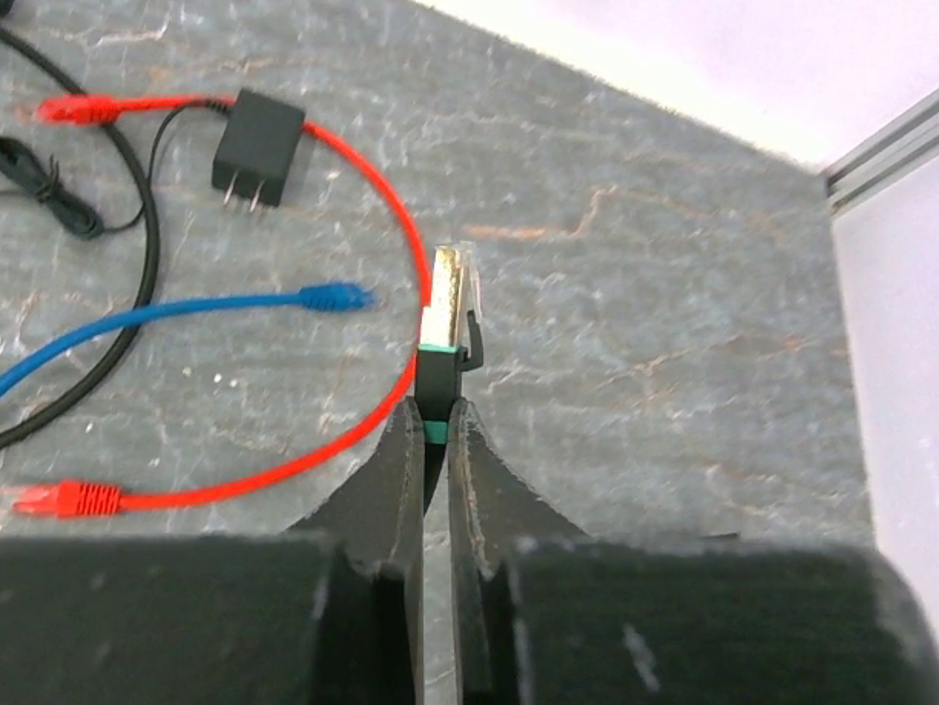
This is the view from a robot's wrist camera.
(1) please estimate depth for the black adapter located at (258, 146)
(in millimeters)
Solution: about 327 millimeters
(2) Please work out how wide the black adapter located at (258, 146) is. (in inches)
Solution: about 1.4 inches
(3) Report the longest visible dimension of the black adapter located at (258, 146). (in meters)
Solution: about 0.054 meters
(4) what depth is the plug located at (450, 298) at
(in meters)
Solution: about 0.140 meters
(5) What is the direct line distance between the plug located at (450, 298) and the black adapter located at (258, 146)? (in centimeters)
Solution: about 22.7 centimeters
